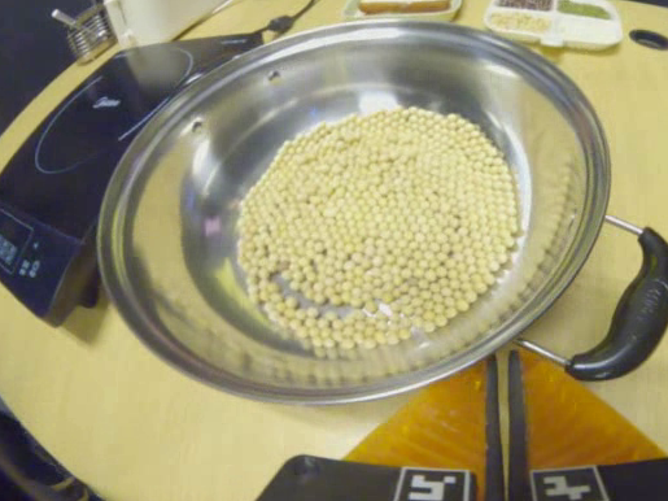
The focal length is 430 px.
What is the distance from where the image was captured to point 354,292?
0.214m

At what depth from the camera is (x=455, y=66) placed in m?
0.233

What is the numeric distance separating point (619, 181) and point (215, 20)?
2.104ft

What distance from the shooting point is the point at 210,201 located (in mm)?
269

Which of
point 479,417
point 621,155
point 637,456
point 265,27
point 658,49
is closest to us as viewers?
point 637,456

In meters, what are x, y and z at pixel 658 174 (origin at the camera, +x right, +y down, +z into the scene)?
(0.218, -0.056, 0.216)

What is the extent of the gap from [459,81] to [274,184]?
0.141 m

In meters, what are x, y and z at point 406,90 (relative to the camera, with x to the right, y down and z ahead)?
(0.044, -0.121, 0.258)

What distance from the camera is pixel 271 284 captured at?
9.13 inches

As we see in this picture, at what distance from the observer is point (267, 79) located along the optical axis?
0.273 metres

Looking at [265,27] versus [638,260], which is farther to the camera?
[265,27]

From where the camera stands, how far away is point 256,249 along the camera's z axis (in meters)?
0.246

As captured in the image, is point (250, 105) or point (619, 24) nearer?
point (250, 105)

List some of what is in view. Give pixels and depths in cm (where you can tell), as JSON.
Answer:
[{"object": "steel pot", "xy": [180, 236], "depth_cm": 25.1}, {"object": "black induction cooktop", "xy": [64, 165]}, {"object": "compartment tray", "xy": [554, 16], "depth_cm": 35.6}]

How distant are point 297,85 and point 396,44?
76 mm

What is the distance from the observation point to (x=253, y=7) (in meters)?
0.570

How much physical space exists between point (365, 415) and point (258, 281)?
9.9cm

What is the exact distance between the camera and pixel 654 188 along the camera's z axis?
21.1 centimetres
